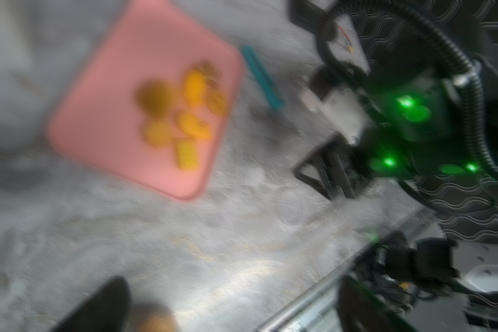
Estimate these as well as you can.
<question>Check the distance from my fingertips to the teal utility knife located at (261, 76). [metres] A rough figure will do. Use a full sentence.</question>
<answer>The teal utility knife located at (261, 76) lies roughly 0.43 m from the fingertips.</answer>
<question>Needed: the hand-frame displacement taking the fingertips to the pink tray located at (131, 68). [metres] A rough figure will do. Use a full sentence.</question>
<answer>My fingers reach the pink tray located at (131, 68) once I move 0.17 m to the left, 0.06 m up and 0.32 m forward.</answer>
